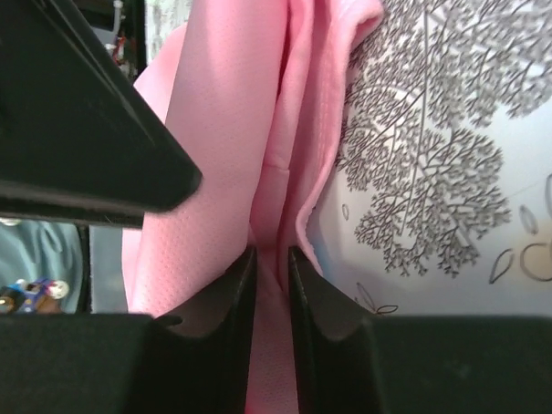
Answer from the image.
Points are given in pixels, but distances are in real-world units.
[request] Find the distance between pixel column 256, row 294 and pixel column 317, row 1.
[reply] ~4.3 inches
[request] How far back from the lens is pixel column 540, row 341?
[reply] ~1.3 inches
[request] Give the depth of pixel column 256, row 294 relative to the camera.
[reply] ~5.3 inches
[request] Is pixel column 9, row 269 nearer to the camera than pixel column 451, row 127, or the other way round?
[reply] pixel column 451, row 127
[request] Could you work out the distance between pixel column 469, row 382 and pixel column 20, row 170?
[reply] ~2.9 inches
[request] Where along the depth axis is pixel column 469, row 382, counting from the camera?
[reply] ~1.2 inches
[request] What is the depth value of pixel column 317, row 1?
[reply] ~5.0 inches
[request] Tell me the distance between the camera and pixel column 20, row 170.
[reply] ~2.5 inches
